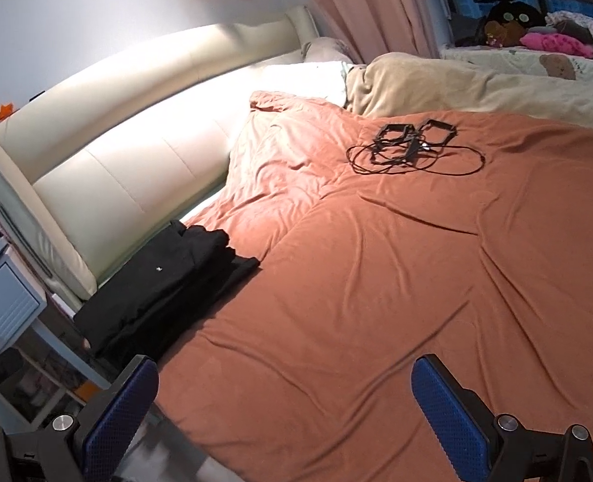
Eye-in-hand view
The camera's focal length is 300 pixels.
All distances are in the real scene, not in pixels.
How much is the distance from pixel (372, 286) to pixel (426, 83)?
0.848 m
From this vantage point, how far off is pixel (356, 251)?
0.508 m
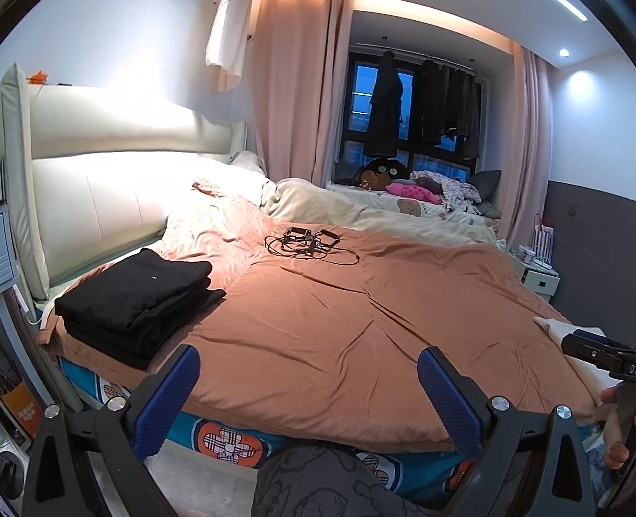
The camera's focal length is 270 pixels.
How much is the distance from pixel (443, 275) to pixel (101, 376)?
1.193 m
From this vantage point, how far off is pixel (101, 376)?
0.378 m
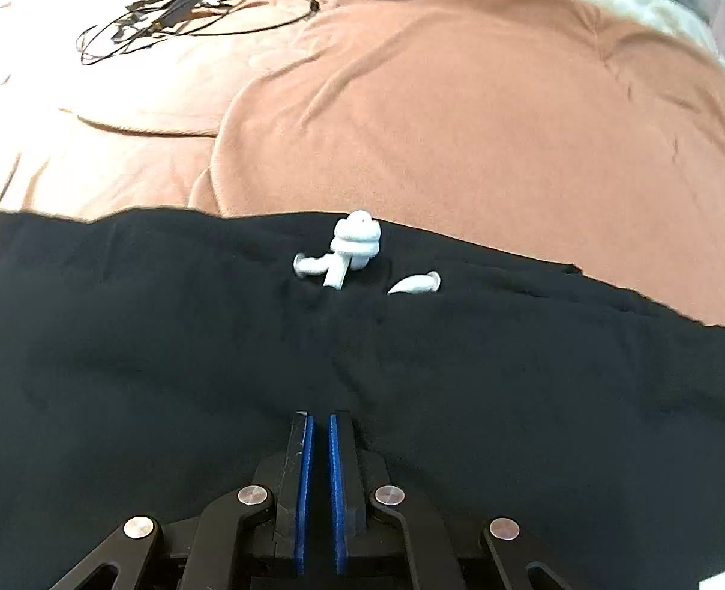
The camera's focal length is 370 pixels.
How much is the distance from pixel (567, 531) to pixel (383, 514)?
0.076 m
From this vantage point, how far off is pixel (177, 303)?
0.113 m
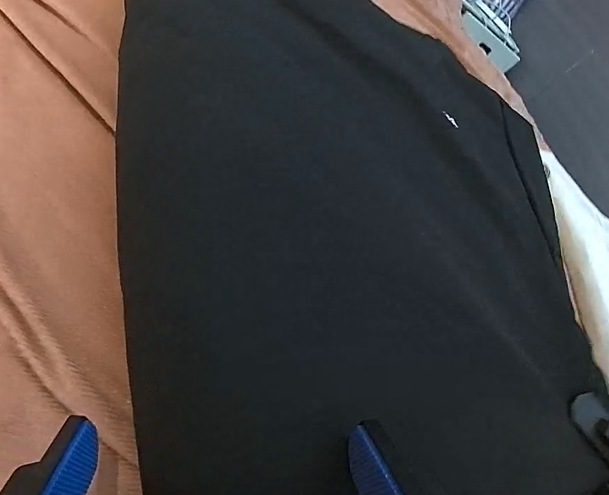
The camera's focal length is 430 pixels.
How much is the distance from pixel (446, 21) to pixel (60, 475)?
0.835 m
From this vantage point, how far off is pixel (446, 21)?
0.689 m
